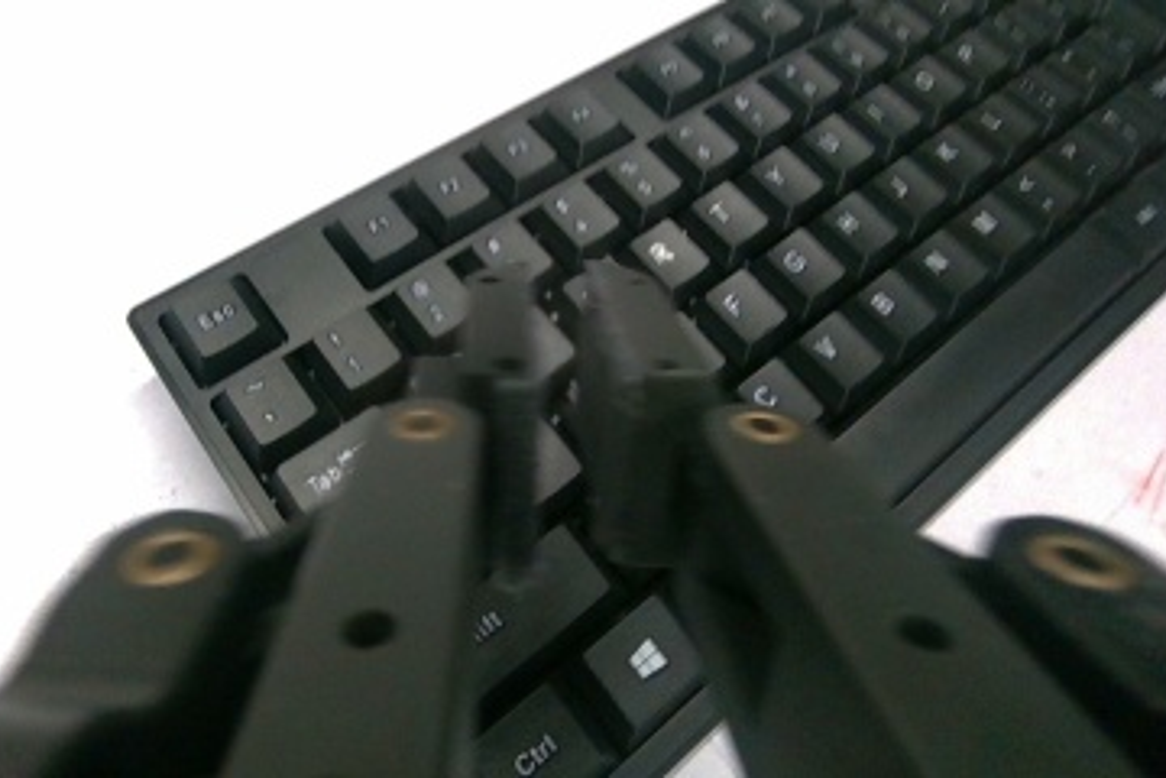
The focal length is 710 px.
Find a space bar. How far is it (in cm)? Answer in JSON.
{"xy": [911, 429], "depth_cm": 14.0}
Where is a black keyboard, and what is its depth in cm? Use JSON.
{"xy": [885, 176], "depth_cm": 16.4}
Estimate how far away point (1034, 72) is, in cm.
18.4
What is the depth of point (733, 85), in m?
0.176
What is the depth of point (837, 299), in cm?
15.5
